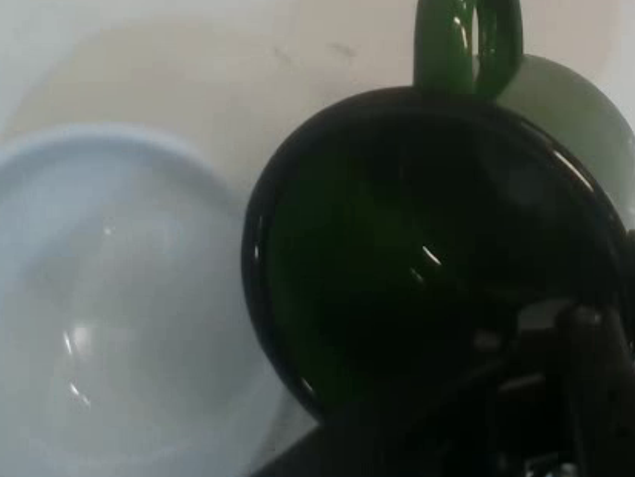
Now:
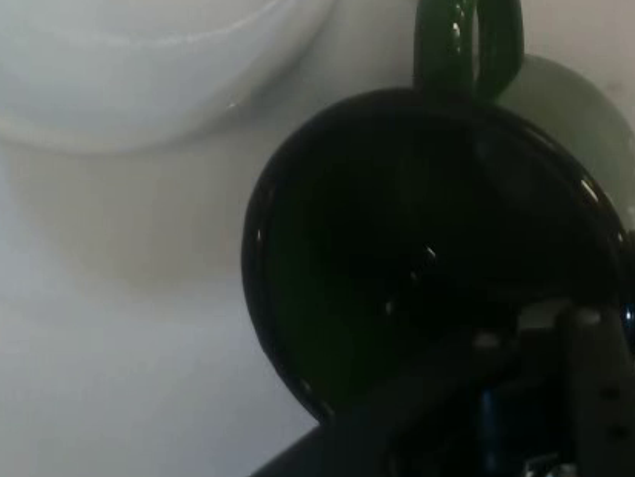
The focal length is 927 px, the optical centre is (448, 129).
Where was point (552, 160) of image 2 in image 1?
moved
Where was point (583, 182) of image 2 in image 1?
moved
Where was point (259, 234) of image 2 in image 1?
moved
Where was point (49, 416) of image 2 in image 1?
out of view
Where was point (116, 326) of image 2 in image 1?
out of view
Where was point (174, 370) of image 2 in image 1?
out of view
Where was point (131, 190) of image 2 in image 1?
out of view
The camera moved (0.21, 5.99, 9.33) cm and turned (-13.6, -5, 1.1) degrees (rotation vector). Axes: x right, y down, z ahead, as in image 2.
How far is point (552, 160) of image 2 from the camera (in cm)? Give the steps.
Match in image 1: it moved, so can't triangulate
Estimated depth ≈ 17.6 cm
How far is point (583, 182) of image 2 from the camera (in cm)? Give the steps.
Match in image 1: it moved, so can't triangulate
Estimated depth ≈ 17.6 cm
